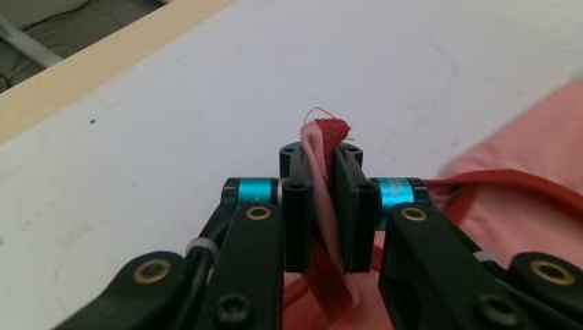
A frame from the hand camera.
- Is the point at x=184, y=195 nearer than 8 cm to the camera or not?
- no
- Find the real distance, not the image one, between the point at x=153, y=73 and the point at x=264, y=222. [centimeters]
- 20.8 cm
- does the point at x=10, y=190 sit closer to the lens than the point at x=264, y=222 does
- no
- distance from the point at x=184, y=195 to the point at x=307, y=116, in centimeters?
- 9.6 cm
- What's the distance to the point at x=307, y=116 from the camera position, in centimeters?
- 20.8 cm
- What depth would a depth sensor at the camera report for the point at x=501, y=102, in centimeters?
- 22.0 cm
